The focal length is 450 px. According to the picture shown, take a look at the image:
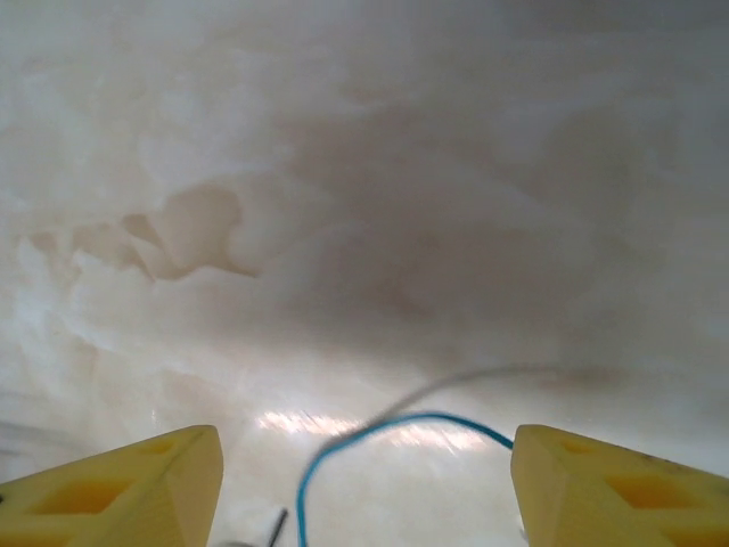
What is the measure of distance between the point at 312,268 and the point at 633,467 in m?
0.083

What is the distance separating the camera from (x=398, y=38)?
0.107 metres

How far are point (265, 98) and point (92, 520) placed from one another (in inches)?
3.89

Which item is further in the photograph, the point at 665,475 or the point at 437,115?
the point at 437,115

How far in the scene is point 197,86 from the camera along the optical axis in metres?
0.121

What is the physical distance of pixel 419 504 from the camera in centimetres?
12.7

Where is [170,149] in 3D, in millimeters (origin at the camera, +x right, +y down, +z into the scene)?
(-55, -36, 126)

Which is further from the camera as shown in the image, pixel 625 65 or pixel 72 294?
pixel 72 294

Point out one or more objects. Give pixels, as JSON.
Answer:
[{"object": "blue wire", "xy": [386, 425]}]

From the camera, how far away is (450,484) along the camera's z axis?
0.405 feet

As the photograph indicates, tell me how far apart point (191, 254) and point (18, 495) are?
0.248 feet

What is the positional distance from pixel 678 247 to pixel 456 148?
0.055 meters

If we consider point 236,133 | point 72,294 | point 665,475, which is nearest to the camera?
point 665,475

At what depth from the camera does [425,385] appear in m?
0.120

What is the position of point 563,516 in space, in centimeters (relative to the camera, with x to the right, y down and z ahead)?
(3.2, 3.9, 7.2)

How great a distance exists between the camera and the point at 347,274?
0.393 ft

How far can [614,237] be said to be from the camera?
0.339ft

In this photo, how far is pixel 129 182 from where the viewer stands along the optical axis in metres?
0.131
